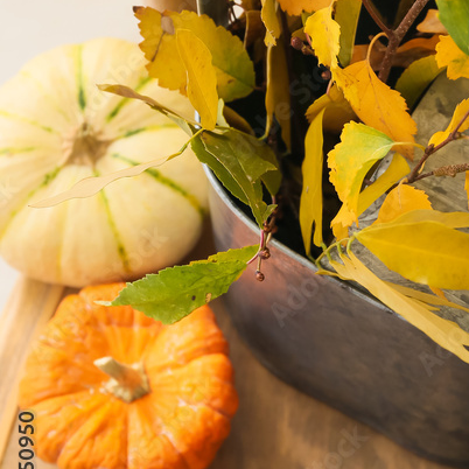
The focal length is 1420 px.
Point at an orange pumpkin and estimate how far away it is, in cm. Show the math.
Position in the image: (128, 396)
Edges: (28, 358), (226, 435)
Apparent size = √((226 − 28)² + (435 − 358)²) = 212 px
Actual size ≈ 7.5 cm
Depth = focal length × actual size ÷ apparent size = 1420 × 7.5 ÷ 212 = 50.2 cm
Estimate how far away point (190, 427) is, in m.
0.491
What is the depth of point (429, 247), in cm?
35.7
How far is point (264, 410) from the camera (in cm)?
52.0
